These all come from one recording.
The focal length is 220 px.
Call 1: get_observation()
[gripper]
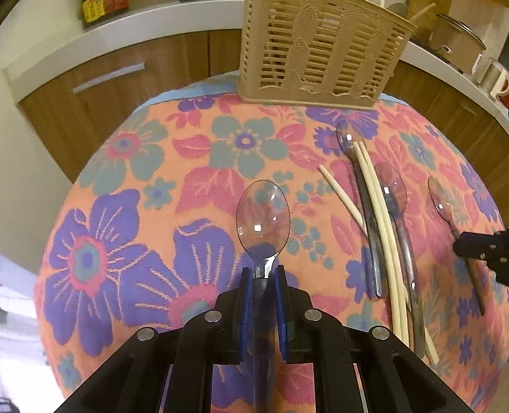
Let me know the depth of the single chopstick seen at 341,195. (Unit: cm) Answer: Approx. 16.5 cm.
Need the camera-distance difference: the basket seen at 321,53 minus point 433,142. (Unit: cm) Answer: Approx. -6.9 cm.
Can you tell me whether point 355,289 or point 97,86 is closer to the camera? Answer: Point 355,289.
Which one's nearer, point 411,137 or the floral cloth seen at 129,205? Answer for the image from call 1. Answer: The floral cloth seen at 129,205.
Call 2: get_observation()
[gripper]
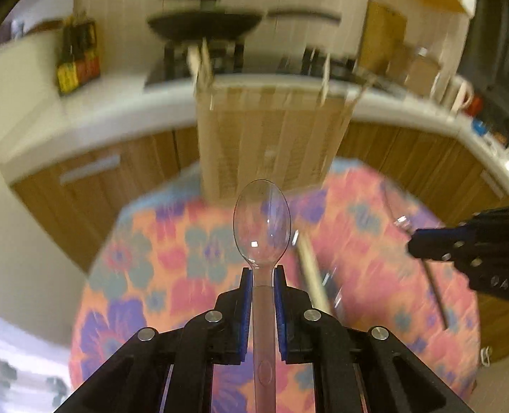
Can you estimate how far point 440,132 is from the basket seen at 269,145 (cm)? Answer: Approx. 77.3 cm.
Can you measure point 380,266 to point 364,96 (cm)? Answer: Approx. 37.7 cm.
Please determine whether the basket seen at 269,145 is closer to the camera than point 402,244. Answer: Yes.
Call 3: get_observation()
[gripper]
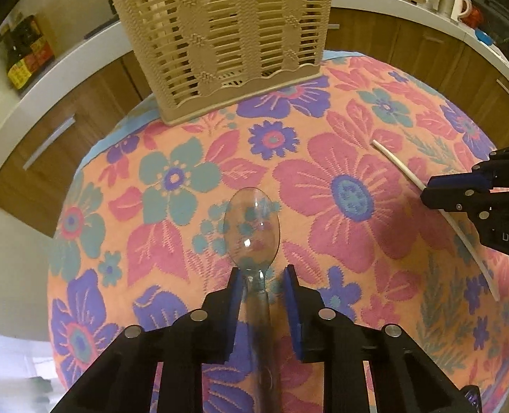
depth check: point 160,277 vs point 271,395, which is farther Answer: Point 160,277.
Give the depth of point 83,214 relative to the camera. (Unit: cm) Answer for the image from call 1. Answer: Approx. 13.9 cm.
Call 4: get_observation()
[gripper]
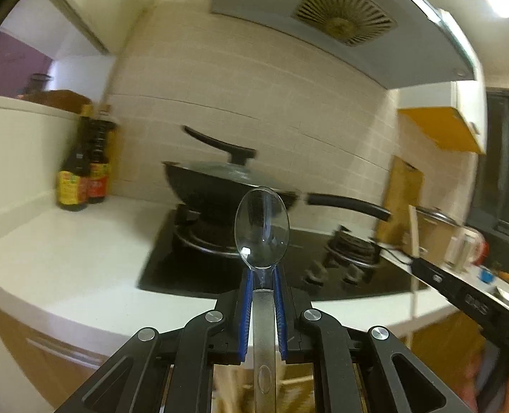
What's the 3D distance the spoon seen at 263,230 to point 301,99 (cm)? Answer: Approx. 78.1 cm.
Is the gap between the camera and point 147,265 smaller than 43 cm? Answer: Yes.
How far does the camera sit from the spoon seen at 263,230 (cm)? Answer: Approx. 13.9 cm.
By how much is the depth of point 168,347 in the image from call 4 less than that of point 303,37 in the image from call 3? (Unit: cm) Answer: 9.8 cm.
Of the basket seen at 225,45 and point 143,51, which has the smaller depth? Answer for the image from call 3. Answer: Point 143,51.
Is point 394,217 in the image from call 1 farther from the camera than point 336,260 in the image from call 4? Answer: No.
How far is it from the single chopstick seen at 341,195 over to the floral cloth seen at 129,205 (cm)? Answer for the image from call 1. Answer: Approx. 16.5 cm.
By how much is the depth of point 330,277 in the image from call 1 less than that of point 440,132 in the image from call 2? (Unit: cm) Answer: 42.5 cm.
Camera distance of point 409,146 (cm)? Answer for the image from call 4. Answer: Approx. 95.0 cm.
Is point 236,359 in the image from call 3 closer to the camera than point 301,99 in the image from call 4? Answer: Yes.
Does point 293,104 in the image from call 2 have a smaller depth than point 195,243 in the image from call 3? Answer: No.
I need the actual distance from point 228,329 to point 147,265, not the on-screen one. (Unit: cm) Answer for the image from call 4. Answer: Approx. 28.9 cm.
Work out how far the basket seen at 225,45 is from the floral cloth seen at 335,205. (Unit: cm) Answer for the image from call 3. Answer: Approx. 15.6 cm.
